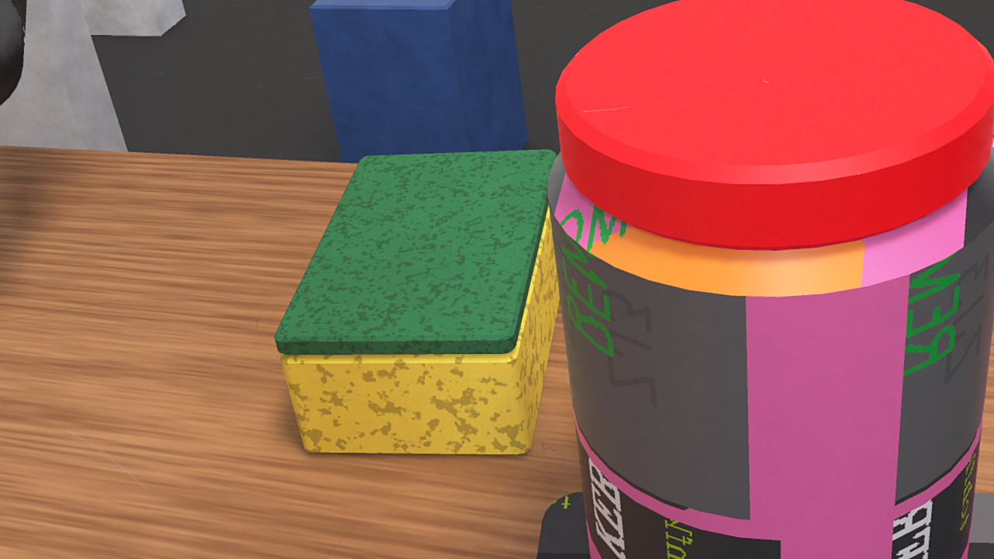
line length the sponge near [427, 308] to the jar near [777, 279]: 149 mm
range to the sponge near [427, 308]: 332 mm
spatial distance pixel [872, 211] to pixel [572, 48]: 2369 mm
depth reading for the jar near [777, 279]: 196 mm
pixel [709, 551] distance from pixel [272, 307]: 219 mm
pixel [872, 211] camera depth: 192 mm
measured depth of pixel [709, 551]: 231 mm
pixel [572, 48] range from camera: 2518 mm
